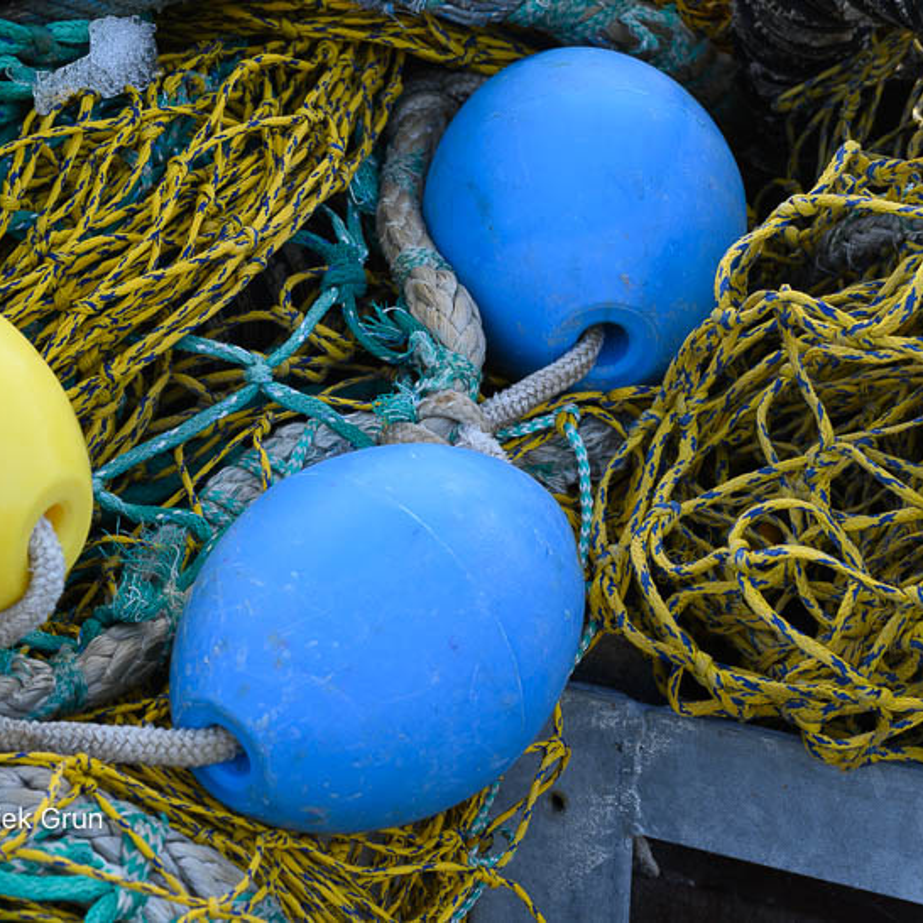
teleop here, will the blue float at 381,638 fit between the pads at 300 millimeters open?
yep
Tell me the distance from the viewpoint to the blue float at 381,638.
The distance between the lens and the blue float at 381,638 is 25.6 inches.
